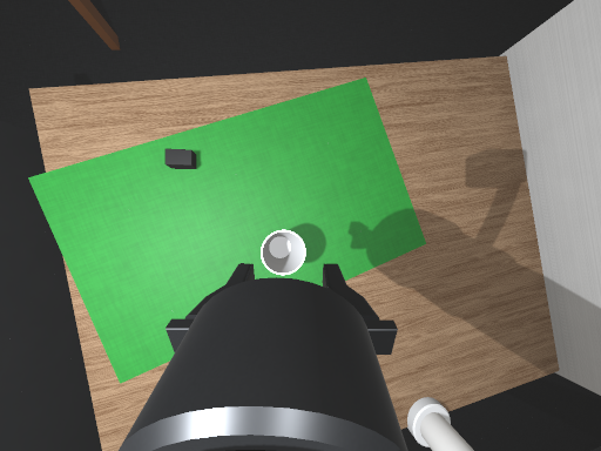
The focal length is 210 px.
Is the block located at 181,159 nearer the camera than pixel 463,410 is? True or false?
true
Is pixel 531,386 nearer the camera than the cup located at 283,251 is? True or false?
false
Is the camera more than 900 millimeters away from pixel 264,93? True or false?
false
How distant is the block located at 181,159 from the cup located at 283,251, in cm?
roughly 25 centimeters
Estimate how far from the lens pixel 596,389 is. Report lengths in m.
roughly 0.46 meters
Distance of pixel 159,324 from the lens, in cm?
roughly 38 centimeters
